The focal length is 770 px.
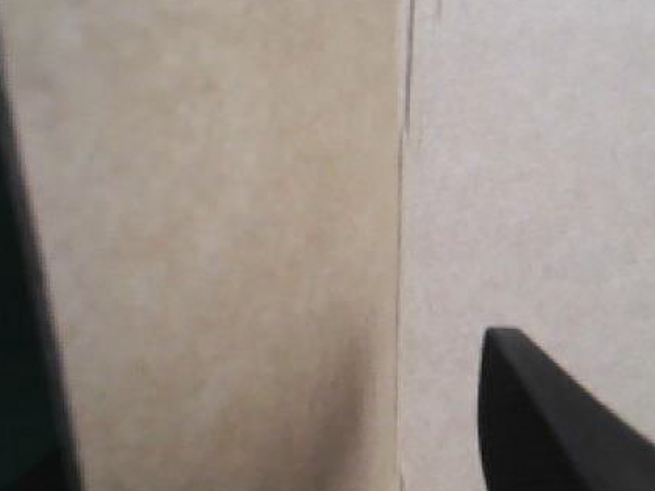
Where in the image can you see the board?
(205, 164)

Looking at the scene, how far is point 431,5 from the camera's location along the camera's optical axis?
0.495 ft

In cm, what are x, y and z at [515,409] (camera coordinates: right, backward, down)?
(2.4, -10.0, 2.1)

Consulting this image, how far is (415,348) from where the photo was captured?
178 millimetres

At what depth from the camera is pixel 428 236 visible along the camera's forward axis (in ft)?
0.555

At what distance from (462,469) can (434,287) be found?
0.171ft

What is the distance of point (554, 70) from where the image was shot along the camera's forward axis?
169mm

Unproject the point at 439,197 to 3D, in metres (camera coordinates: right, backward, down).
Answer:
(0.024, -0.167, -0.011)

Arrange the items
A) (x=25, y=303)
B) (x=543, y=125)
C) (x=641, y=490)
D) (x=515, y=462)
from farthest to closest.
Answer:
(x=543, y=125) > (x=25, y=303) > (x=515, y=462) > (x=641, y=490)

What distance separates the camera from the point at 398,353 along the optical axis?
176 millimetres

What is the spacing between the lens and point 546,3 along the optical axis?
162mm

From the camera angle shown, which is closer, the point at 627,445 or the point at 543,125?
the point at 627,445

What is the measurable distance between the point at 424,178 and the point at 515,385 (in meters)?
0.072

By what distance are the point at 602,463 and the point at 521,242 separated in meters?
0.104

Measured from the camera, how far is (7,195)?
12.8cm

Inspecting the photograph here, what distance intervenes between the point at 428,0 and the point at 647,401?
0.134 m

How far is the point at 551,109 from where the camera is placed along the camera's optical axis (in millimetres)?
172

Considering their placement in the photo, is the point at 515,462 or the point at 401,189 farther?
the point at 401,189
